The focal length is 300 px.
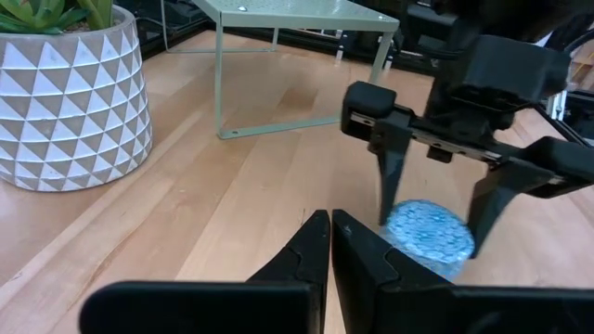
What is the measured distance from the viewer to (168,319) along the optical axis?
3.6cm

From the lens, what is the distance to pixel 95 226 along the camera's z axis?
0.227 metres

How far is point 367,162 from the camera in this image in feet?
1.157

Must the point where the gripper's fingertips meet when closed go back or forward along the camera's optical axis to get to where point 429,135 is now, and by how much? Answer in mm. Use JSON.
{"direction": "forward", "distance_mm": 122}

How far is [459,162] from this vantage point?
0.385 metres

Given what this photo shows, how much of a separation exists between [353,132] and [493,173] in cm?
11.5

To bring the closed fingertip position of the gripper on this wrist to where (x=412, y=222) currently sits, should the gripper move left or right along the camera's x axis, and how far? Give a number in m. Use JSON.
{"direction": "right", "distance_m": 0.068}

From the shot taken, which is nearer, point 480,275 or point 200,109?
point 480,275

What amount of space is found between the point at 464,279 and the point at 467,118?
128 mm

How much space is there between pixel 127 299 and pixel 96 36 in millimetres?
231

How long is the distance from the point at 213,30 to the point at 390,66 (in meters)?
0.414

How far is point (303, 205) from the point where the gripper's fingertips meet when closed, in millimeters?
171

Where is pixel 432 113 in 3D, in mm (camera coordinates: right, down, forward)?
(103, -44, 233)

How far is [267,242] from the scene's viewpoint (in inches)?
9.48

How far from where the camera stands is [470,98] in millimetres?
213

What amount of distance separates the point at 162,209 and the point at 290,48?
1.715ft

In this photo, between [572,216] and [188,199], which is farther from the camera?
[572,216]

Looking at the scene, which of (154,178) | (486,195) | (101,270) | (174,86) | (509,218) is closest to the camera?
(101,270)

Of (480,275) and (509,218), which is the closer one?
(480,275)

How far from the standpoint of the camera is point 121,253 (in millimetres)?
213

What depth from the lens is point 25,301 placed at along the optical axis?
179 mm

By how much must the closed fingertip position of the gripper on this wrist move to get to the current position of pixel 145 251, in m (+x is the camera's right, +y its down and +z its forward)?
(-0.122, 0.040, 0.108)

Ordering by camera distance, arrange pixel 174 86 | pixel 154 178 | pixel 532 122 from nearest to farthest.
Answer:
pixel 154 178, pixel 174 86, pixel 532 122

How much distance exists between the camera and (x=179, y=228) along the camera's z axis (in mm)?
237

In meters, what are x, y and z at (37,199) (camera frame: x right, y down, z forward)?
(-0.211, 0.023, 0.239)

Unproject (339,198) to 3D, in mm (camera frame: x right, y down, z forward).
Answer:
(39, 27, 296)
